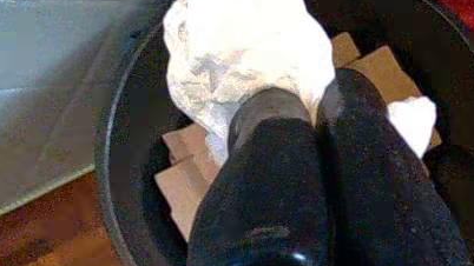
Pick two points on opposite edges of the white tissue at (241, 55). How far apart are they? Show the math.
Real span ~ 3.5 cm
Endpoints: (169, 87), (317, 22)
Apparent span = sqrt((317 - 169)**2 + (87 - 22)**2) = 162 px
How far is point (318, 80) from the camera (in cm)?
9.3
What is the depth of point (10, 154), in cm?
43.4
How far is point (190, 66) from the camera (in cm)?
9.2
